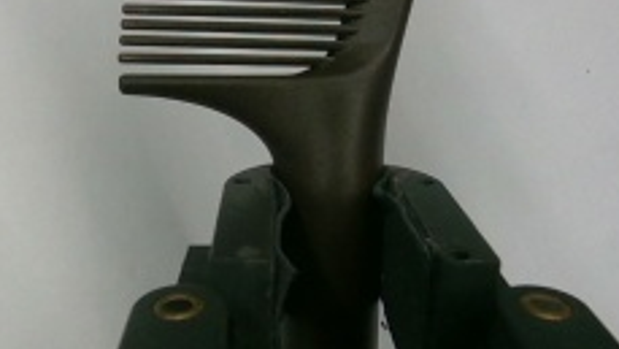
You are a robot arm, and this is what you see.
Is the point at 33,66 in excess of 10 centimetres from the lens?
yep
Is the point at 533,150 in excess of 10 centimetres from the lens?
yep
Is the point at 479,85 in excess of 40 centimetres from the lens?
nope
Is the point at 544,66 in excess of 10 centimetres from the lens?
yep
